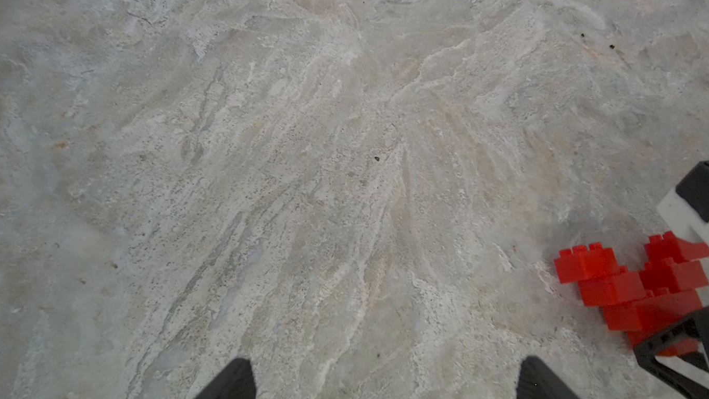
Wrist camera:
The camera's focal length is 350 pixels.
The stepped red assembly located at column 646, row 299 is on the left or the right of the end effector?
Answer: Right
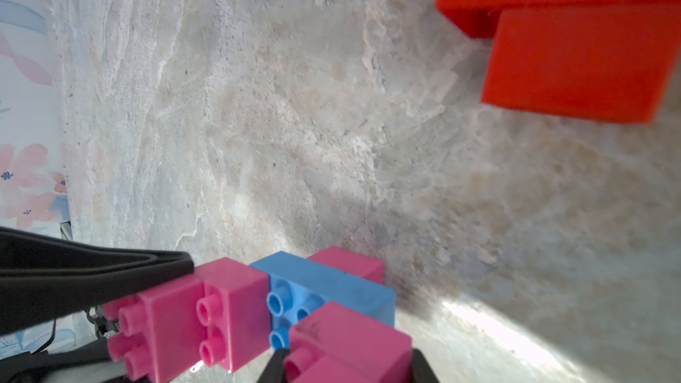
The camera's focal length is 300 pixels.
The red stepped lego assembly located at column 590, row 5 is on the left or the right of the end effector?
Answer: Right
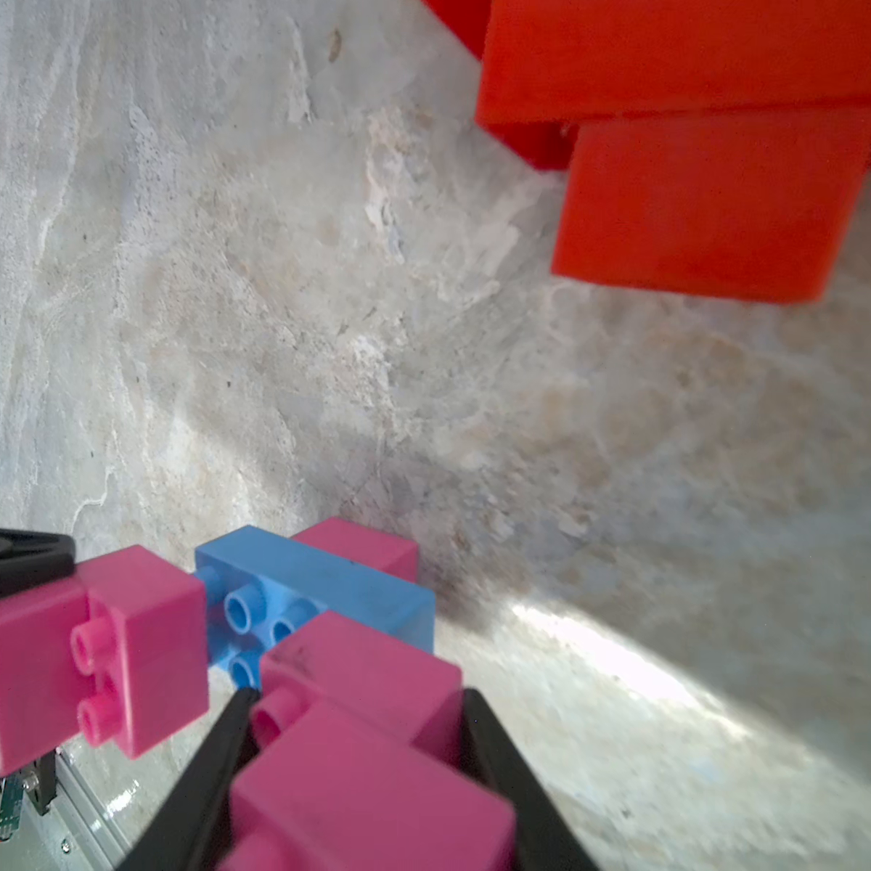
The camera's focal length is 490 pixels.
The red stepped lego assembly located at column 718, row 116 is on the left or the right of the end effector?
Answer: Right
